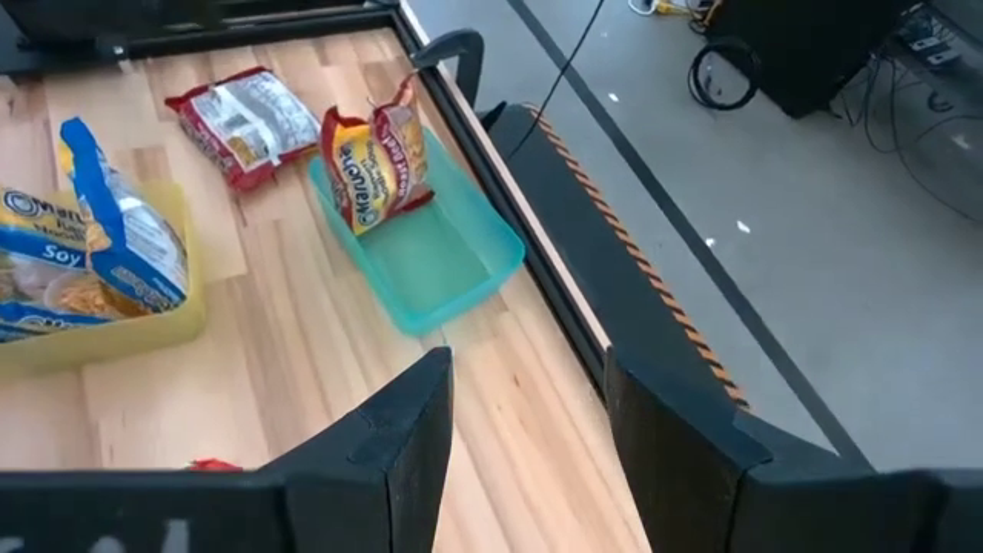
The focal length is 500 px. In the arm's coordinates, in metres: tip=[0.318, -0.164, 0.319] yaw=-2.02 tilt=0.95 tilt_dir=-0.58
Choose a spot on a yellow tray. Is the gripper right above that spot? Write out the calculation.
Yellow tray: pixel (86, 344)
Where the gripper would land: (428, 533)
Error right in the picture ≈ -0.260 m
Error up in the picture ≈ 0.112 m
Picture right, in the arm's axes = (cos(yaw), sin(yaw)) = (cos(-2.02), sin(-2.02)) = (-0.434, -0.901)
Picture up, in the arm's axes = (-sin(yaw), cos(yaw)) = (0.901, -0.434)
Move = error right × picture right + error up × picture up = -0.260 × (-0.434, -0.901) + 0.112 × (0.901, -0.434) = (0.214, 0.186) m
Goal = tip + move = (0.318, -0.164) + (0.214, 0.186) = (0.532, 0.022) m
Length of the move = √(0.214² + 0.186²) = 0.284 m
Lined up (within 0.02 m)? 0.284 ≥ 0.02, so no
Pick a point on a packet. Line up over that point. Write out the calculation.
Packet: pixel (374, 152)
Where the gripper would land: (428, 533)
Error right in the picture ≈ -0.073 m
Error up in the picture ≈ 0.282 m
Picture right, in the arm's axes = (cos(yaw), sin(yaw)) = (cos(-2.02), sin(-2.02)) = (-0.434, -0.901)
Picture up, in the arm's axes = (-sin(yaw), cos(yaw)) = (0.901, -0.434)
Move = error right × picture right + error up × picture up = -0.073 × (-0.434, -0.901) + 0.282 × (0.901, -0.434) = (0.286, -0.057) m
Goal = tip + move = (0.318, -0.164) + (0.286, -0.057) = (0.604, -0.221) m
Length of the move = √(0.286² + (-0.057)²) = 0.292 m
Lined up to begin with (within 0.02 m)? 0.292 ≥ 0.02, so no
